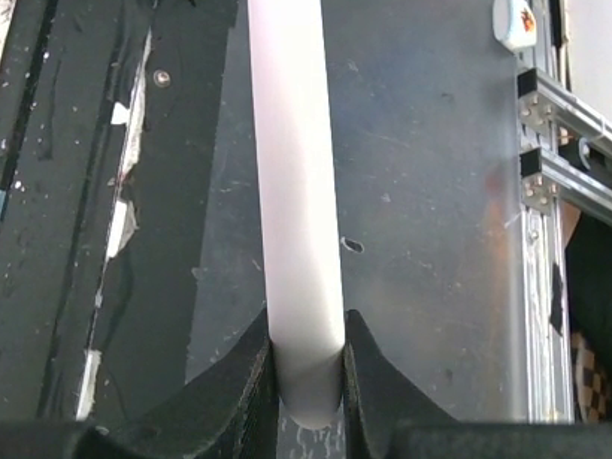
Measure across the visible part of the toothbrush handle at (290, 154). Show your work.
Real size: about 1.5 cm
Edge pixels: (257, 157), (332, 152)
Size in pixels = sqrt((332 - 257)^2 + (157 - 152)^2) = 75 px
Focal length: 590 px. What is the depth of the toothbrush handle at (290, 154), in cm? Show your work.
Depth = focal length * real size / size in pixels = 590 * 1.5 / 75 = 11.8 cm
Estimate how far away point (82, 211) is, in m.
0.361
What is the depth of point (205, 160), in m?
0.423
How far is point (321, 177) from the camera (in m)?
0.113
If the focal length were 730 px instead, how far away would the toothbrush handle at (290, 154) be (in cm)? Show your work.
Depth = focal length * real size / size in pixels = 730 * 1.5 / 75 = 14.6 cm
